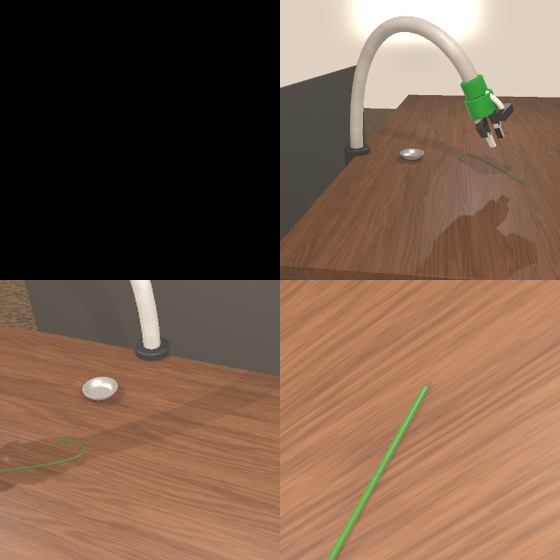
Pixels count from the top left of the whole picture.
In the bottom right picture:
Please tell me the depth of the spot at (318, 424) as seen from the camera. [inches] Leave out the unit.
8.1
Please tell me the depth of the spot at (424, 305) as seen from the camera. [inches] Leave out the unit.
8.4
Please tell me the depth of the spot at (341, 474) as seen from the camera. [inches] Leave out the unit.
7.7
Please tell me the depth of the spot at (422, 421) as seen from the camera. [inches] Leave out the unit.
7.7
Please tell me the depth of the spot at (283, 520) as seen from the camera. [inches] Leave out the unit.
7.7
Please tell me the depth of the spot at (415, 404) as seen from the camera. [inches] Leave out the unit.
7.7
